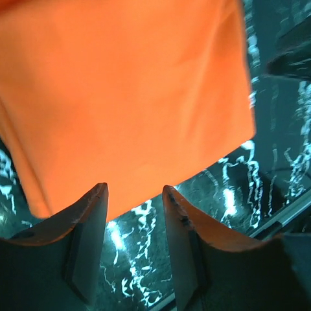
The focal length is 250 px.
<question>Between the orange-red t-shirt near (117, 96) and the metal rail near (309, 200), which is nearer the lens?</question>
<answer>The orange-red t-shirt</answer>
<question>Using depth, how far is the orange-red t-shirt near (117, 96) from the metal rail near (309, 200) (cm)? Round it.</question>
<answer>49 cm</answer>
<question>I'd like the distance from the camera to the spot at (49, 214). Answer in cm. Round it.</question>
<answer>20 cm</answer>
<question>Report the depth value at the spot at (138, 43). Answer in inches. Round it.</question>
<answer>7 in</answer>
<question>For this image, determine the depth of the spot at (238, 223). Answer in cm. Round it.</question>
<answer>41 cm</answer>
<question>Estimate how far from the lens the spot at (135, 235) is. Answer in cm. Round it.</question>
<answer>30 cm</answer>
